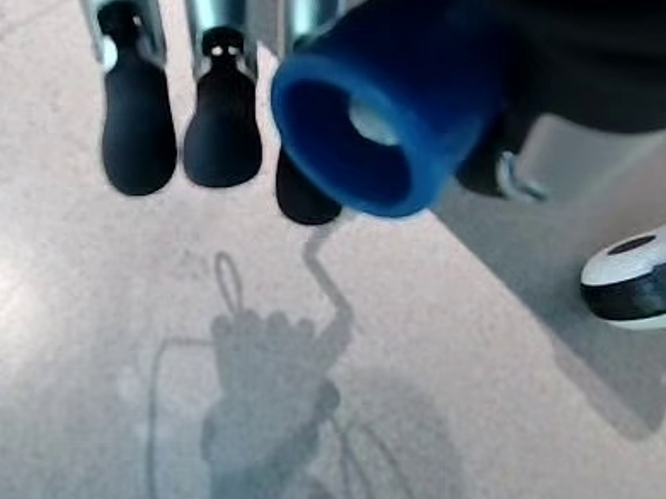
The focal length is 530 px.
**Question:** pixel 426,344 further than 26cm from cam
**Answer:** yep

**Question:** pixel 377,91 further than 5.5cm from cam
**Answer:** yep

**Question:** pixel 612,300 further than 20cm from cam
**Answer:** yep

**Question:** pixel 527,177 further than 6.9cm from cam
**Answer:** yep

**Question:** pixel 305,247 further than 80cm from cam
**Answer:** nope

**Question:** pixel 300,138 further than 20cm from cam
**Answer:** nope

